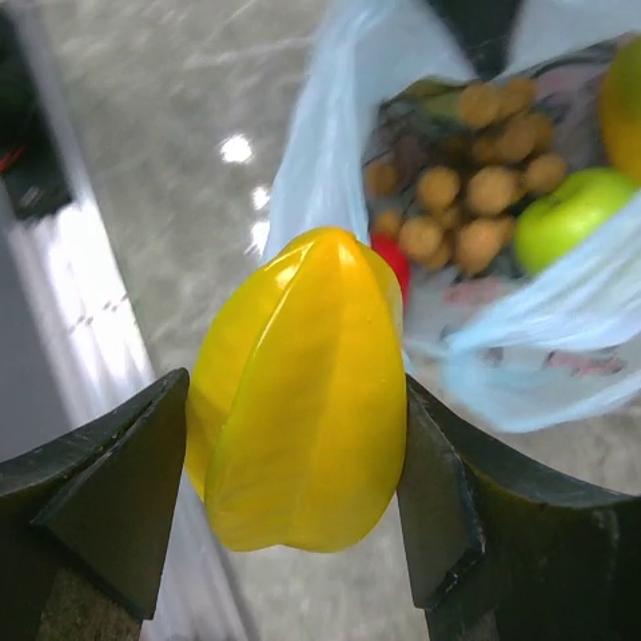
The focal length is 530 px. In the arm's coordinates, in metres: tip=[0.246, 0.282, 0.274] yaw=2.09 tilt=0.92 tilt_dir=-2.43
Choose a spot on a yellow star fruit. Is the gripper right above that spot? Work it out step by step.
Yellow star fruit: pixel (303, 387)
Going straight down, the gripper lands at: (288, 383)
Error right in the picture ≈ 0.014 m
Error up in the picture ≈ 0.002 m
Picture right, in the arm's axes = (cos(yaw), sin(yaw)) = (cos(2.09), sin(2.09)) = (-0.496, 0.868)
Picture up, in the arm's axes = (-sin(yaw), cos(yaw)) = (-0.868, -0.496)
Move = error right · picture right + error up · picture up = 0.014 · (-0.496, 0.868) + 0.002 · (-0.868, -0.496) = (-0.009, 0.011) m
Goal = tip + move = (0.246, 0.282) + (-0.009, 0.011) = (0.237, 0.293) m
Length of the move = √((-0.009)² + 0.011²) = 0.014 m
Lined up (within 0.02 m)? 0.014 < 0.02, so yes
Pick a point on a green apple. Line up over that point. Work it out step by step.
Green apple: pixel (570, 217)
Going straight down, the gripper lands at: (288, 383)
Error right in the picture ≈ 0.115 m
Error up in the picture ≈ 0.080 m
Picture right, in the arm's axes = (cos(yaw), sin(yaw)) = (cos(2.09), sin(2.09)) = (-0.496, 0.868)
Picture up, in the arm's axes = (-sin(yaw), cos(yaw)) = (-0.868, -0.496)
Move = error right · picture right + error up · picture up = 0.115 · (-0.496, 0.868) + 0.080 · (-0.868, -0.496) = (-0.126, 0.060) m
Goal = tip + move = (0.246, 0.282) + (-0.126, 0.060) = (0.120, 0.342) m
Length of the move = √((-0.126)² + 0.060²) = 0.140 m
Already lined up (within 0.02 m)? 0.140 ≥ 0.02, so no
